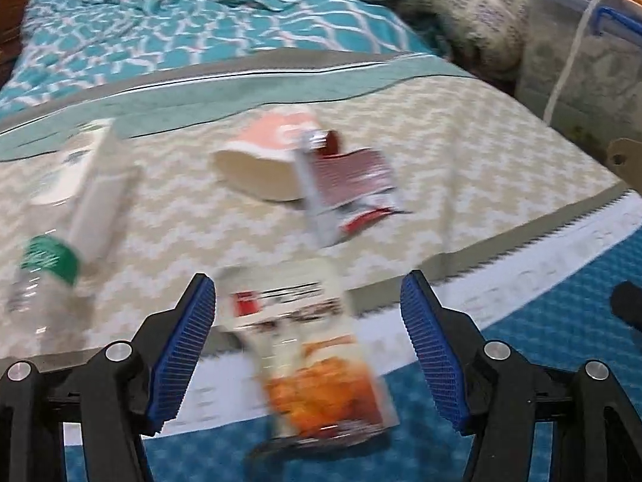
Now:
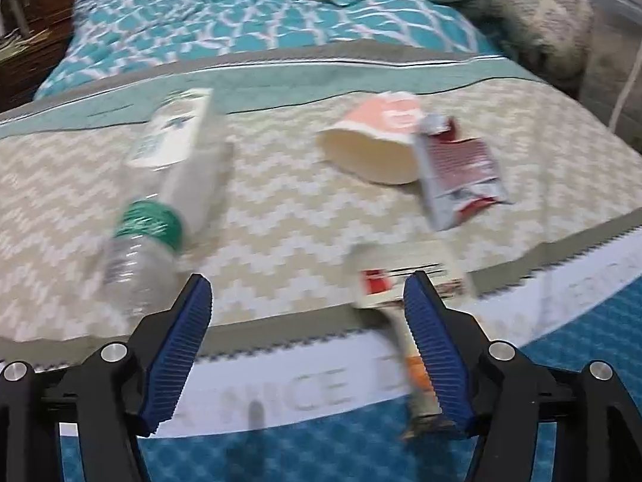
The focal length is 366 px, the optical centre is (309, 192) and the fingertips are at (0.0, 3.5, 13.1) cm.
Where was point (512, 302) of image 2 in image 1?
[395, 320]
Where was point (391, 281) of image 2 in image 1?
[261, 303]
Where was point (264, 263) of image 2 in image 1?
[152, 287]
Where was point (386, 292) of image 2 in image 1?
[255, 313]
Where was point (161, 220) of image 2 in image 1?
[53, 253]
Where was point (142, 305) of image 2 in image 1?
[45, 330]
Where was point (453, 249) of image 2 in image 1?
[336, 266]
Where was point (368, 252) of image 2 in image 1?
[239, 275]
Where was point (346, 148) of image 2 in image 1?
[236, 167]
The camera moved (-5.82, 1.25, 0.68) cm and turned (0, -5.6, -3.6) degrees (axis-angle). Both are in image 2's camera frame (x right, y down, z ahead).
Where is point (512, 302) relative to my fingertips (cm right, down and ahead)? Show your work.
Match in image 1: (395, 320)
Lens distortion: too large to triangulate
Depth by eye: about 19.2 cm
Right of the camera: about 12.5 cm
Down from the camera: about 6.8 cm
From the fingertips = (right, down, depth) - fingertips = (12.5, 6.8, 19.2) - (0.0, 3.5, 13.1) = (12.5, 3.3, 6.1) cm
If I closed now, would that point be between the fingertips? no
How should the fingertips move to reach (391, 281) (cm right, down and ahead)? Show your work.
Match in image 1: (261, 303)
Lens distortion: small
Corrected for the turn = (261, 303) rotated by (0, 5.6, 3.6) degrees = (290, 300)
Shift in x = 290 - 391 = -101 px
Pixels from centre = 290 - 309 = -19 px
Depth = (focal length * move right - pixels from centre * move ahead) / shift = (366 * (-5.82) - (-19) * 0.68) / (-101) = (-2130.12 - (-12.92)) / (-101) = -2117.2 / (-101) = 21.0 cm
Right of the camera: about 4.9 cm
Down from the camera: about 5.3 cm
From the fingertips = (right, down, depth) - fingertips = (4.9, 5.3, 21.0) - (0.0, 3.5, 13.1) = (4.9, 1.8, 7.9) cm
If I closed now, would that point be between the fingertips? no
